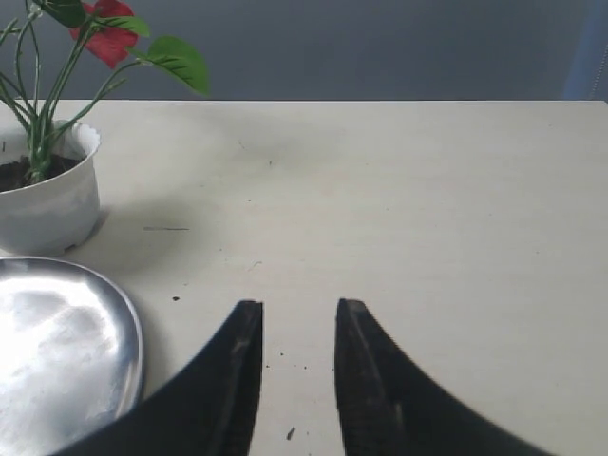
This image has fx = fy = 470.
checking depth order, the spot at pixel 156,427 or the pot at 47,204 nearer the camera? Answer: the spot at pixel 156,427
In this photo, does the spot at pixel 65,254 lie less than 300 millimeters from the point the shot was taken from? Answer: no
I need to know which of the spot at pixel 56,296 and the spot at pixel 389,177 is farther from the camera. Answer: the spot at pixel 389,177
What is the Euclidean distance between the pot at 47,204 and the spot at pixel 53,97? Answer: 123 millimeters
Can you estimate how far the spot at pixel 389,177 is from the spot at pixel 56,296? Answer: 334 millimeters
